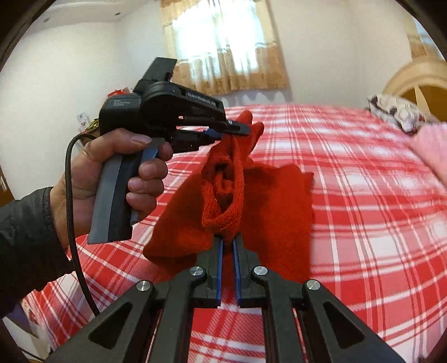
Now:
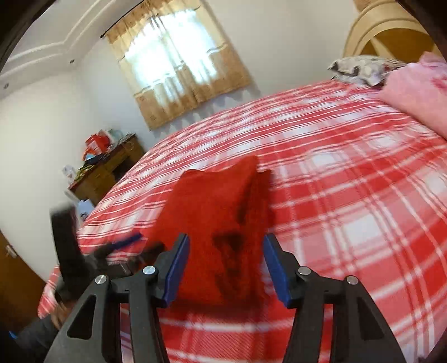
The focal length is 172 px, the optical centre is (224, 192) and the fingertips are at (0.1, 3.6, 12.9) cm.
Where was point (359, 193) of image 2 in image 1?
[383, 217]
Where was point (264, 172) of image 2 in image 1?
[307, 174]
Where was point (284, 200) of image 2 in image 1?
[323, 204]
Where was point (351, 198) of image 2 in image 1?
[377, 219]
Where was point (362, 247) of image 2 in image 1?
[383, 259]
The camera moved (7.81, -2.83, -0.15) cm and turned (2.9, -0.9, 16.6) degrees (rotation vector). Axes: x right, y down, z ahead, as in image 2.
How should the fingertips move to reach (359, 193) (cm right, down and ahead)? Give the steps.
In image 1: (383, 217)
Lens distortion: too large to triangulate
Depth: about 18.8 cm
Right of the camera: about 18.9 cm
Down from the camera: about 0.2 cm
Offset = (right, down, depth) - fingertips = (18.9, 0.2, 18.8) - (0.1, 3.6, 12.9) = (18.8, -3.4, 5.9) cm
Between the fingers? no
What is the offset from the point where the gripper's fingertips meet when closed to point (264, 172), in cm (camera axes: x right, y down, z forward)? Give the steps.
In image 1: (307, 174)
Lens distortion: too large to triangulate
Depth: about 31.1 cm
Right of the camera = (x - centre x) * depth / focal length = (264 - 224) * 31.1 / 172 = 7.2 cm
Down from the camera = (y - centre y) * depth / focal length = (172 - 192) * 31.1 / 172 = -3.6 cm
Offset = (right, down, depth) - fingertips = (7.2, -3.6, 31.1) - (0.1, 3.6, 12.9) = (7.1, -7.2, 18.2) cm
Between the fingers? no
